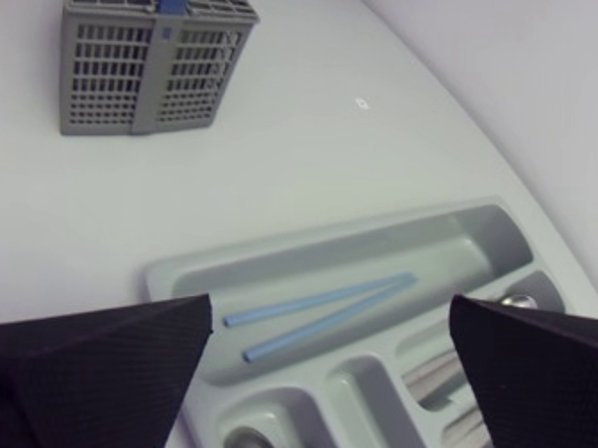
How far into the scene is the grey drawer organizer at pixel (316, 250), counting from the camera? 281 millimeters.
Depth-wise, how much farther is the point at (502, 254) than the point at (66, 90)? 136 millimeters.
Distance, the grey drawer organizer at pixel (316, 250) to the point at (454, 154)? 345 millimeters.
How far does the point at (232, 356) lie from the point of view of this shot? 246 millimeters.
Of the point at (143, 315) and the point at (265, 40), which one is farther from the camera? The point at (265, 40).
